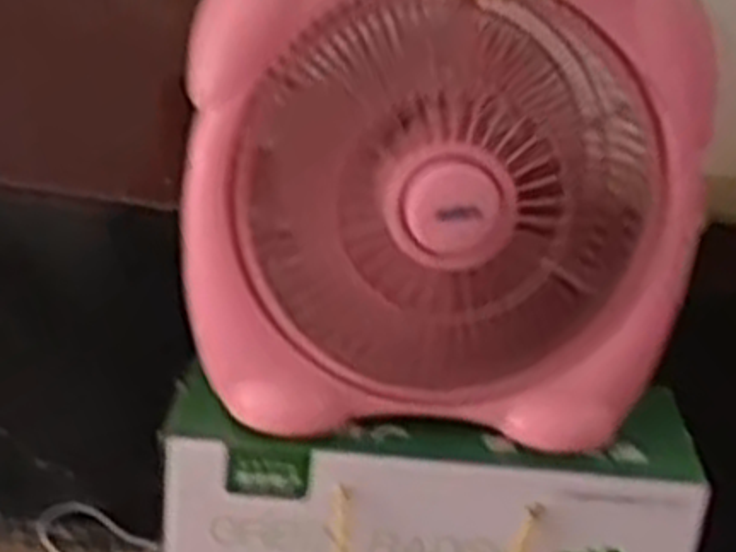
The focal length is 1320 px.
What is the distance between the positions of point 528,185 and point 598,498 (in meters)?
0.210

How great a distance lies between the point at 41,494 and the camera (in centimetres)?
128.9

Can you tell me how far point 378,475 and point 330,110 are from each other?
0.241 metres

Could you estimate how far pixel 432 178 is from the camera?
2.688 feet

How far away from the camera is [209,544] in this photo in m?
0.881

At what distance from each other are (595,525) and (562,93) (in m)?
0.306

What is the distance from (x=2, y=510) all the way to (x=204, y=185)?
2.012ft

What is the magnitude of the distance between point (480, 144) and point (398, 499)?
0.240 m

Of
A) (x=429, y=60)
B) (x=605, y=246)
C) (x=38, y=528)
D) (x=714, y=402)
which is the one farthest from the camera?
(x=714, y=402)

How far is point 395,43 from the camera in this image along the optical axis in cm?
81.3

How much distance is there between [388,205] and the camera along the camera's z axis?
2.707 feet

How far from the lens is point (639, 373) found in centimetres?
88.7

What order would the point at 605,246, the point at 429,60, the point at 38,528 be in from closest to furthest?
the point at 429,60
the point at 605,246
the point at 38,528

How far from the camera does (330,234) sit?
2.776 ft

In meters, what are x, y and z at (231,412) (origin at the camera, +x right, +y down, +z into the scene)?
(-0.092, 0.092, 0.884)

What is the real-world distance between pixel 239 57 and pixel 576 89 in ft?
0.871

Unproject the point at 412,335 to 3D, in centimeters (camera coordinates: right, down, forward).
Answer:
(2.9, 3.9, 86.7)

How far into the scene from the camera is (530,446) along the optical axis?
0.894 m

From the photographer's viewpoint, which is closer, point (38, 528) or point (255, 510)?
point (255, 510)

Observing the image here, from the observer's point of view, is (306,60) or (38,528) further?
(38,528)

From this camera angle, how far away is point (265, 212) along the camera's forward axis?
0.970 meters

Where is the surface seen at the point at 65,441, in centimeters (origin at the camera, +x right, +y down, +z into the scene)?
(-30.2, 16.5, 131.1)

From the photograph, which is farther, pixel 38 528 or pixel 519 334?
pixel 38 528
